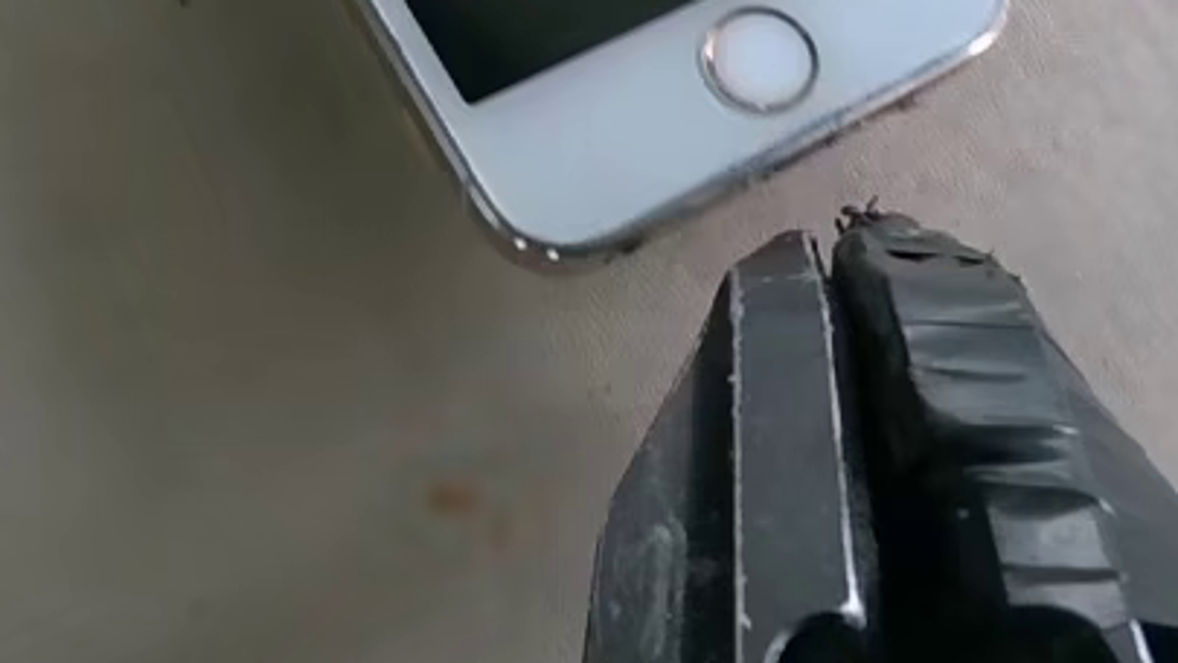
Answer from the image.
Q1. Can you estimate how wide the round home button actually is in cm?
A1. 1.1

Q2. Please report the distance between the lens and the round home button. (Unit: cm)
A2. 11.1

